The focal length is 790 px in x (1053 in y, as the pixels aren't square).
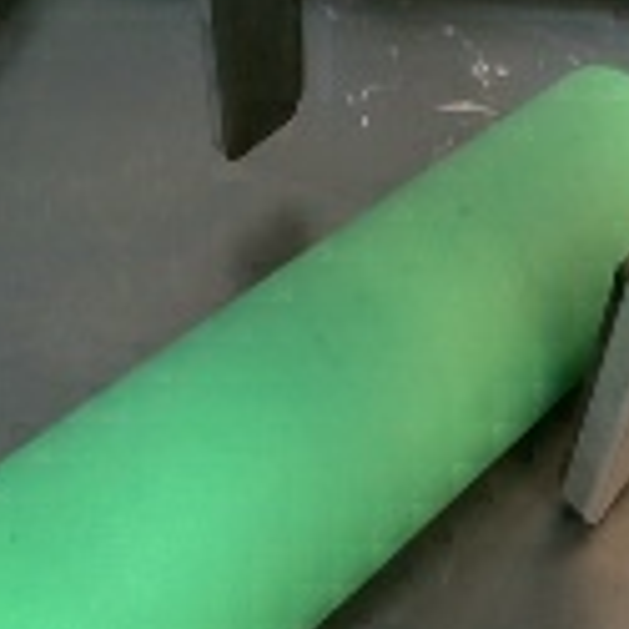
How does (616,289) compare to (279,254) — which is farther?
(279,254)

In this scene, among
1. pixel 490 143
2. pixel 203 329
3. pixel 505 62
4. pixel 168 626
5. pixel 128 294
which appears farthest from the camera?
pixel 505 62

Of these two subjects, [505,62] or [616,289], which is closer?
[616,289]

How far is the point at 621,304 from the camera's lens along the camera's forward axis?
10.7cm

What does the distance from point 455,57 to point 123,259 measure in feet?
0.323

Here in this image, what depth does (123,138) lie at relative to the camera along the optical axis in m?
0.201

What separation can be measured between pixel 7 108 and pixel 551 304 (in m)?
0.150

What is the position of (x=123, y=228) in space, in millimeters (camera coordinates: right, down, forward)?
(-42, -14, 180)

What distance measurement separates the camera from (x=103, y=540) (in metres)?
0.098

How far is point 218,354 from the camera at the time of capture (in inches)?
4.51

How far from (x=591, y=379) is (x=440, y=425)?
0.081ft

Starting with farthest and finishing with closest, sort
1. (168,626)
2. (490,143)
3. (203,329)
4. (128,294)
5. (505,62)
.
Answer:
(505,62) → (128,294) → (490,143) → (203,329) → (168,626)

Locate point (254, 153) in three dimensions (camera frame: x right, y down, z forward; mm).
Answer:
(-14, -29, 194)

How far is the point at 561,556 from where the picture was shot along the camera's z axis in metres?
0.125

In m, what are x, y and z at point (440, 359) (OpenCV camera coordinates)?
(0.019, 0.005, 0.116)

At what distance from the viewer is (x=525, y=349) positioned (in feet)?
0.401

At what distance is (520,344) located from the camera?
0.400 feet

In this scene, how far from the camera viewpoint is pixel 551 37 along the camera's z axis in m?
0.219

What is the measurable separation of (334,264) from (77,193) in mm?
87

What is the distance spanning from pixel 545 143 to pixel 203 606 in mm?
85

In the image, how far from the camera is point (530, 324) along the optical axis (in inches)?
4.84

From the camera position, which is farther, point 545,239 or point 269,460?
point 545,239
